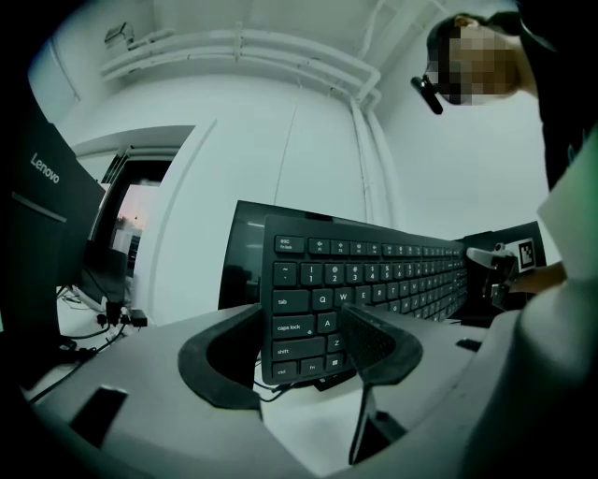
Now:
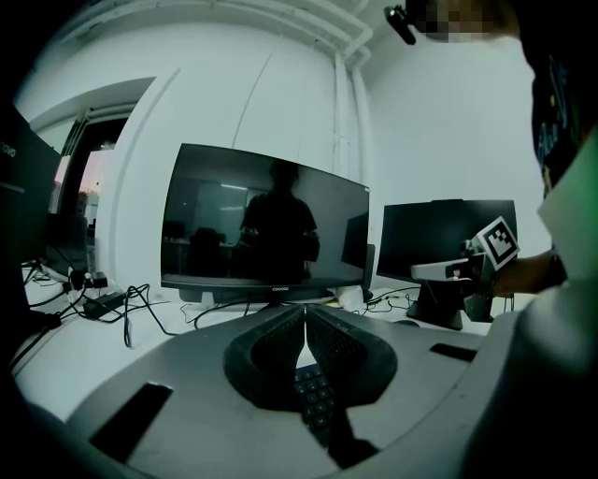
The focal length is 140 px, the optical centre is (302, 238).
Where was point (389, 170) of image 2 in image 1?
[415, 208]
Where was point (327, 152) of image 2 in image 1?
[359, 199]
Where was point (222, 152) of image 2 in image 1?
[278, 213]
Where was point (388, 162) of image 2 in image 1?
[413, 200]
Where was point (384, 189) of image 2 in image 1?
[413, 227]
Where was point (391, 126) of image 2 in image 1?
[411, 164]
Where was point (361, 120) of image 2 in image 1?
[383, 163]
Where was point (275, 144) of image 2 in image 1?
[312, 196]
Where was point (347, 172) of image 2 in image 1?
[381, 218]
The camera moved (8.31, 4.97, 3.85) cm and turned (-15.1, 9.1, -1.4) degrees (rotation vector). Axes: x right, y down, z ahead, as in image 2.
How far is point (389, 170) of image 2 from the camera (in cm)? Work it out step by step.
In image 1: (415, 208)
Lens distortion: too large to triangulate
Depth ≈ 87.8 cm
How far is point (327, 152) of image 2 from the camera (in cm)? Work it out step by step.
In image 1: (359, 199)
Lens distortion: too large to triangulate
Depth ≈ 70.9 cm
